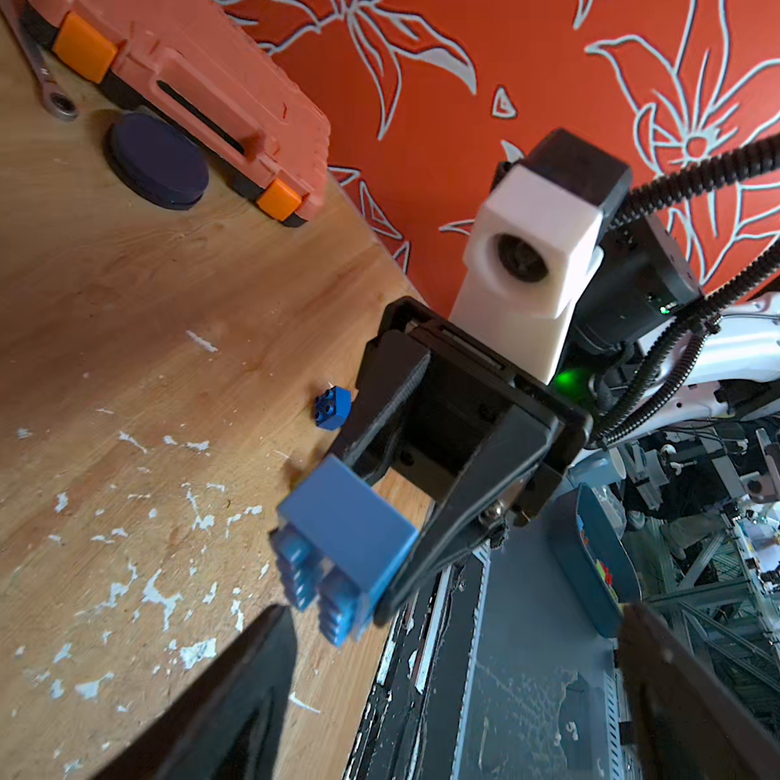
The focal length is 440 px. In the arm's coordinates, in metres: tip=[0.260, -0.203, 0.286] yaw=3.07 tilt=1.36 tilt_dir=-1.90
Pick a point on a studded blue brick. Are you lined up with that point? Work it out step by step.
Studded blue brick: pixel (340, 543)
Spot straight below the gripper: (43, 743)
Offset right in the image ≈ -0.008 m, ignoring height (the point only appears right of the landing spot because of the viewpoint)
Offset up in the image ≈ 0.026 m
Image right, in the arm's axes = (cos(yaw), sin(yaw)) = (cos(3.07), sin(3.07)) = (-0.997, 0.072)
Image up, in the arm's axes = (-sin(yaw), cos(yaw)) = (-0.072, -0.997)
Move = offset right × image right + offset up × image up = -0.008 × (-0.997, 0.072) + 0.026 × (-0.072, -0.997) = (0.006, -0.026) m
Goal = tip + move = (0.260, -0.203) + (0.006, -0.026) = (0.266, -0.229) m
Length of the move = √(0.006² + (-0.026)²) = 0.027 m
Lined up (within 0.02 m)? 0.027 ≥ 0.02, so no
